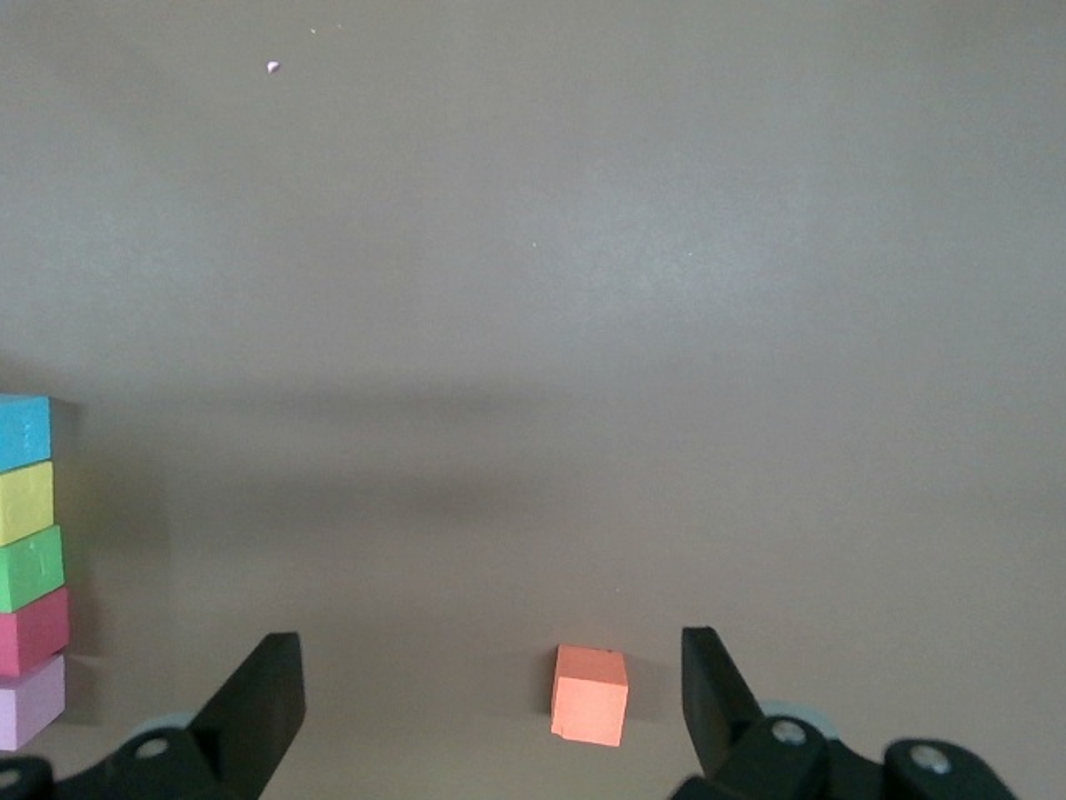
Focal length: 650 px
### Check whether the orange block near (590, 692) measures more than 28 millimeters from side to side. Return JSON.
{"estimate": true}

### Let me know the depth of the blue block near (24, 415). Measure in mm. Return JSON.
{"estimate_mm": 566}

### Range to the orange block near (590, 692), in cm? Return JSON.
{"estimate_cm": 56.5}

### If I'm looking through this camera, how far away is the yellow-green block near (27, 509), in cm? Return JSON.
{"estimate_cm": 57.4}

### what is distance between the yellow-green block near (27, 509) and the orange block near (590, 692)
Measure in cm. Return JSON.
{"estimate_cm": 53.0}

